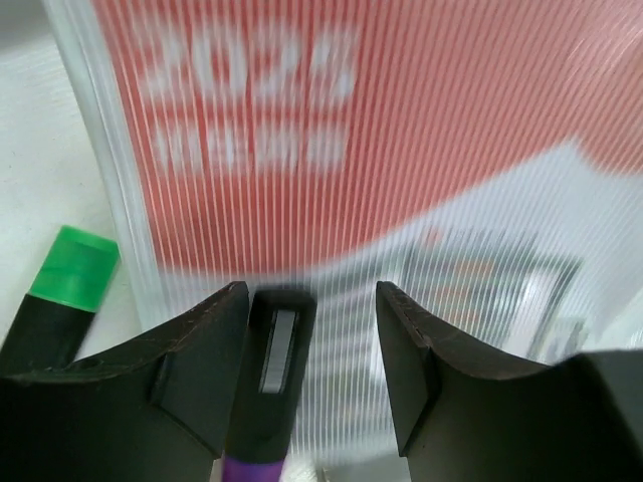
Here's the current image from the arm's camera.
Operator: How far away is the green marker from the hand's fingertips? Measure in centimetres.
Robot: 11
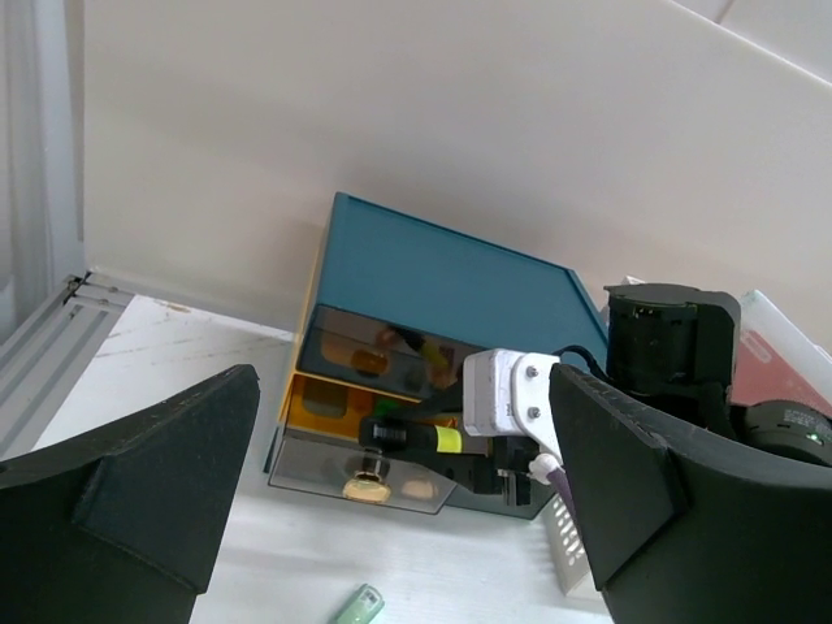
Operator: How far away is the green highlighter from the hand's fingertips? Measure in centimetres.
Robot: 39
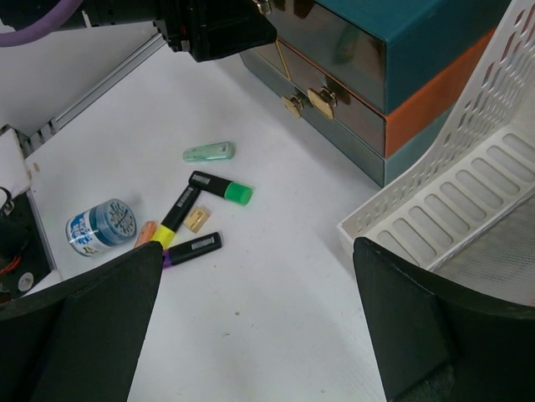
Operator: How far away is the green highlighter at (218, 151) from the hand's fingertips? Measure in centimetres.
Robot: 37
